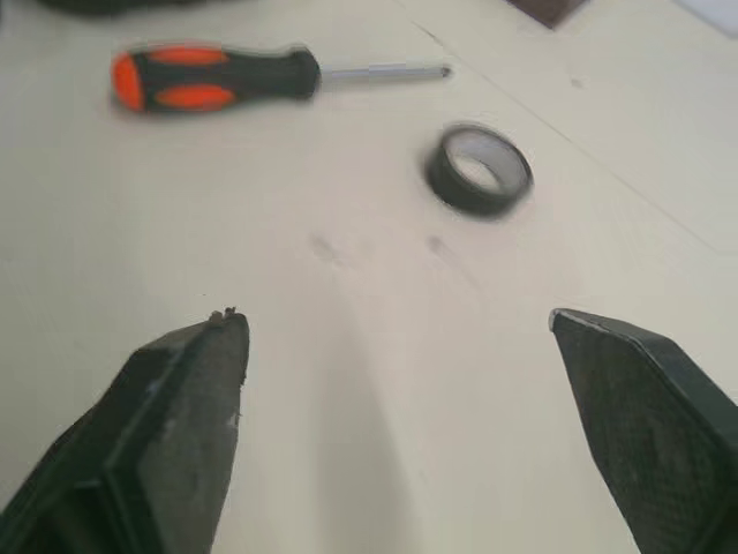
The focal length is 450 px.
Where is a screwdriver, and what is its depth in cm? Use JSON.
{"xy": [167, 77], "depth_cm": 19.7}
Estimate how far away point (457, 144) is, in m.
0.241
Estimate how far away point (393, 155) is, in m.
0.231
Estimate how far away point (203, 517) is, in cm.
6.7
